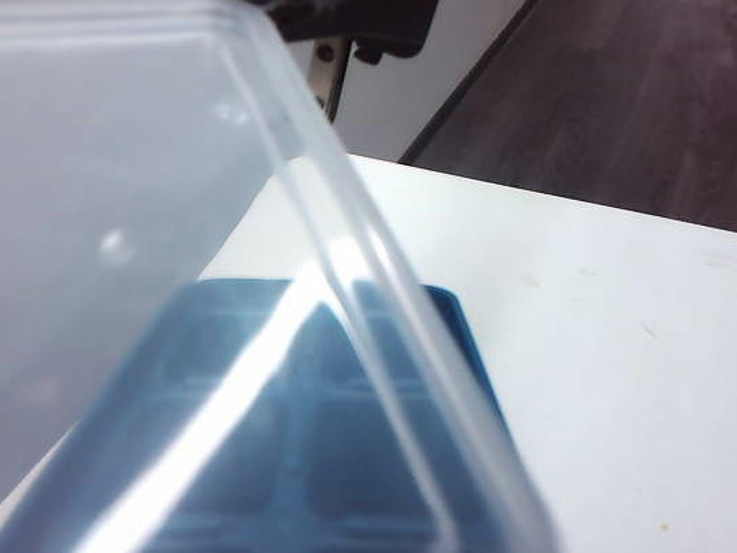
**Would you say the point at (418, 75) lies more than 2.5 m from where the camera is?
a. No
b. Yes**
a

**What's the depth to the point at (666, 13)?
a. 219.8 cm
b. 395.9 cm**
a

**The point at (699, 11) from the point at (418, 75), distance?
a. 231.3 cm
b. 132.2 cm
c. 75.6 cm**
b

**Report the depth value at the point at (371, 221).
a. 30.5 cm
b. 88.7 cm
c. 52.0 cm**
c

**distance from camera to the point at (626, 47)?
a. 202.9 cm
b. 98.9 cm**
a

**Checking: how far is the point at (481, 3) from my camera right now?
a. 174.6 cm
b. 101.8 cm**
a

